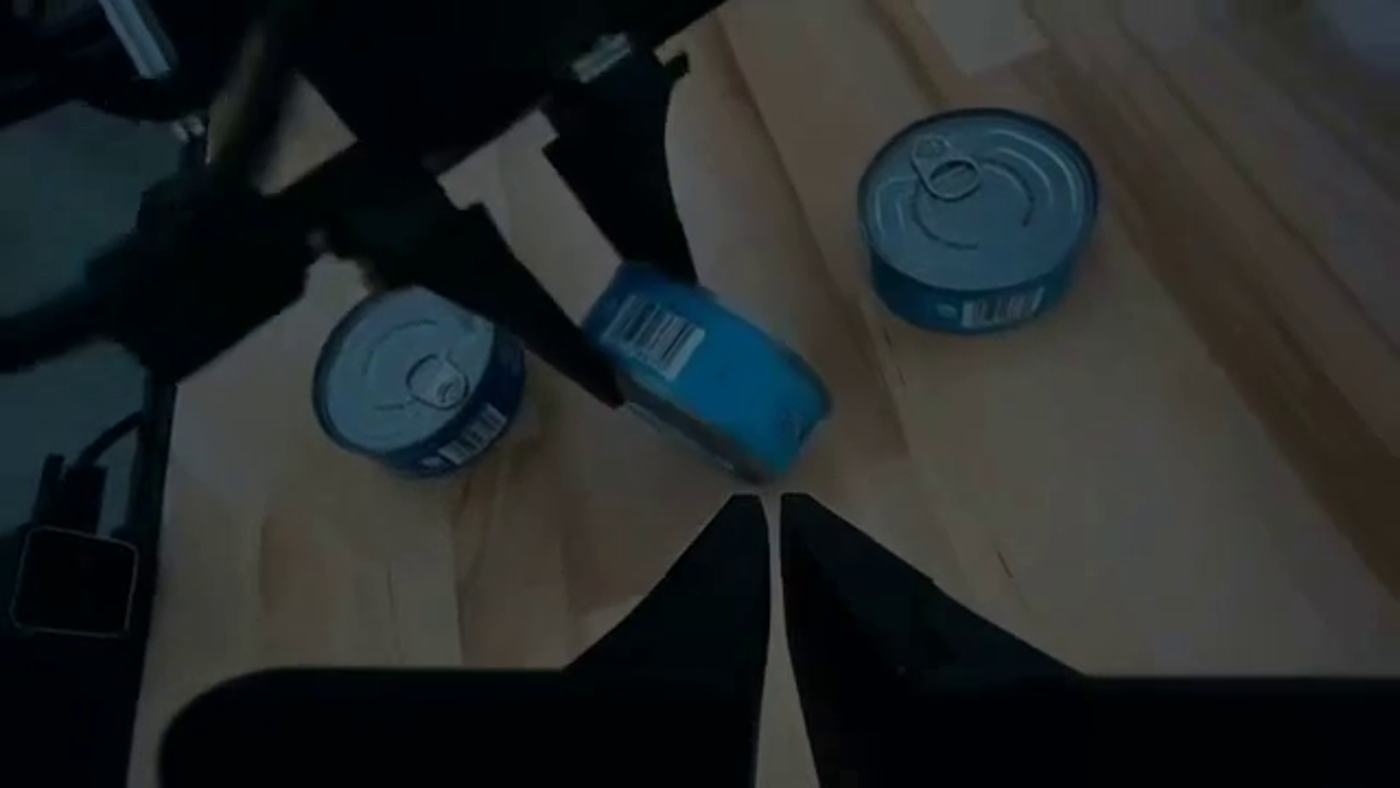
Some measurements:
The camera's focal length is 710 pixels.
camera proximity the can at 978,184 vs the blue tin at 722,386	the blue tin
